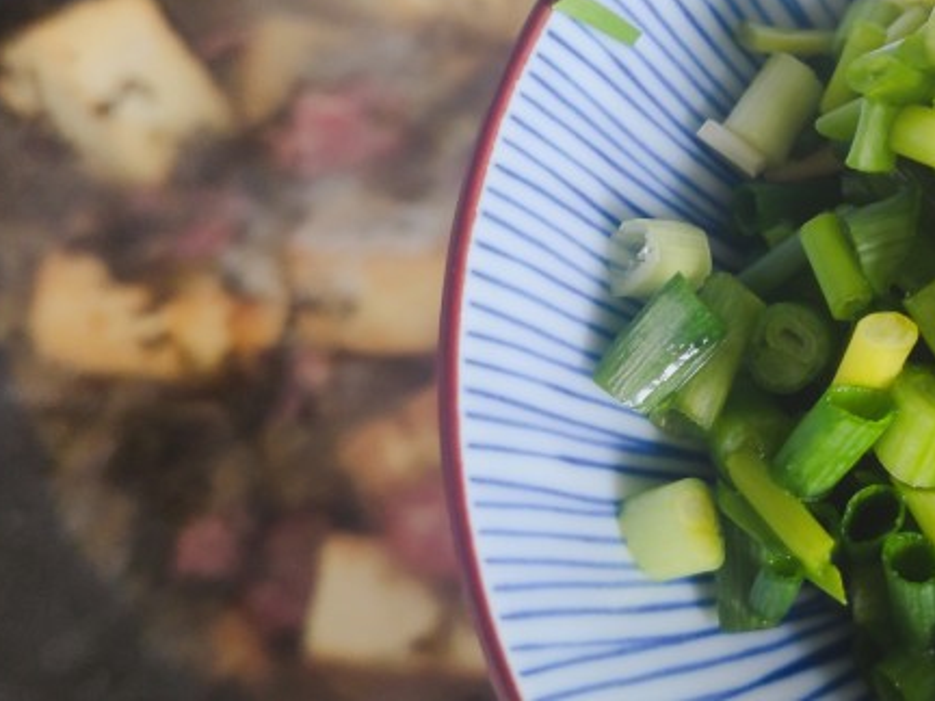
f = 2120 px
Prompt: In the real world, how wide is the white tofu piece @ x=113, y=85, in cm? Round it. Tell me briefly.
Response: Width-wise, the white tofu piece @ x=113, y=85 comes in at 3 cm.

